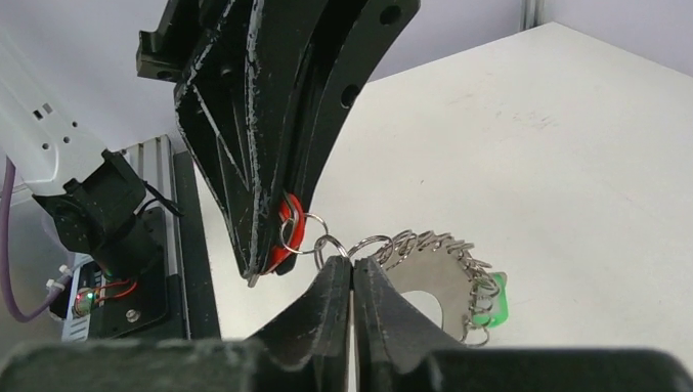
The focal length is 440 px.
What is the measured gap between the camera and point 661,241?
0.42 meters

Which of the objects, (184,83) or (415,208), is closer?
(184,83)

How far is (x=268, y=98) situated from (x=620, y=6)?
758 millimetres

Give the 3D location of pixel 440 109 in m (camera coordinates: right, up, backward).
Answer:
(0.143, 0.131, -0.672)

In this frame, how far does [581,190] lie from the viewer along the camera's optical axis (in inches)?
19.22

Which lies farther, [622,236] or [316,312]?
[622,236]

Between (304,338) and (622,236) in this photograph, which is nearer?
(304,338)

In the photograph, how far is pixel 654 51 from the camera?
0.66 meters

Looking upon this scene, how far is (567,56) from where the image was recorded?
28.60 inches

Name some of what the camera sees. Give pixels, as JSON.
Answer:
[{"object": "coil", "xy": [429, 238]}, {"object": "green tag", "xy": [494, 301]}]

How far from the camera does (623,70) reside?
2.182 ft

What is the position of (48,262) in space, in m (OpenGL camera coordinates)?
(-0.380, -0.085, -0.566)

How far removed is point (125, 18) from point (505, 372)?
759mm

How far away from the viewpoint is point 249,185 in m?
0.18

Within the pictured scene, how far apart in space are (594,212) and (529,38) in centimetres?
46.5

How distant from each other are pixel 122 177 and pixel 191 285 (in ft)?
0.45

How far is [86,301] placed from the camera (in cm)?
49.2

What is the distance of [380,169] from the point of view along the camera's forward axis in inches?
23.00
